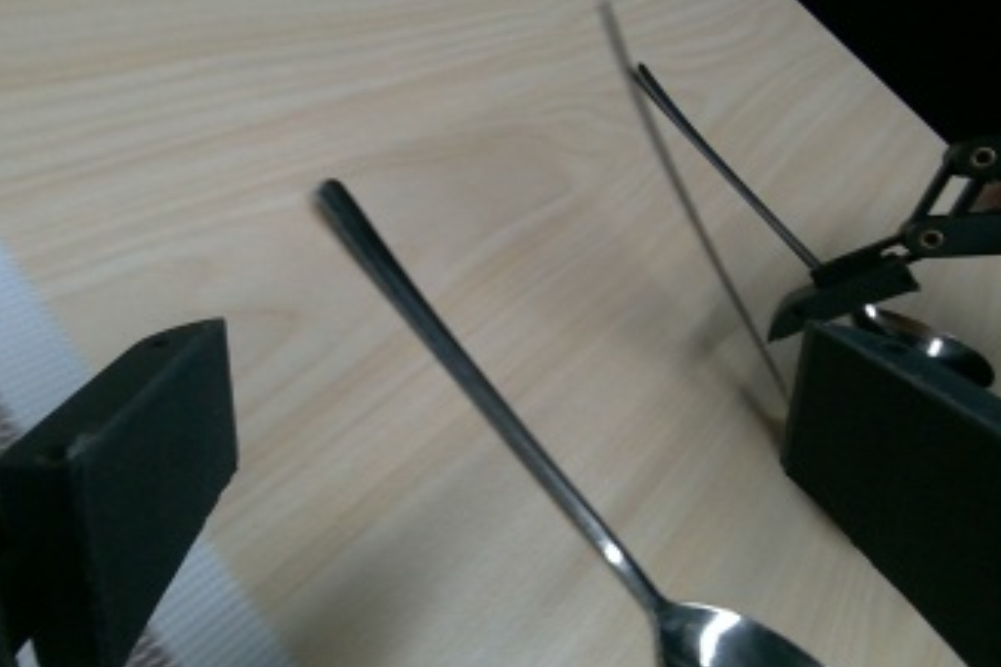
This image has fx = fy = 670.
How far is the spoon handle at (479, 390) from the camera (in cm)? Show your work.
Actual size ~ 13.2 cm
Edge pixels: (323, 189), (653, 614)
Apparent size = sqrt((653 - 323)**2 + (614 - 189)**2) = 538 px
Depth = focal length * actual size / apparent size = 670 * 13.2 / 538 = 16.4 cm
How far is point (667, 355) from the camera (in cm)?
20.6
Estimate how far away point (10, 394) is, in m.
0.12
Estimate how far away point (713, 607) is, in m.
0.16
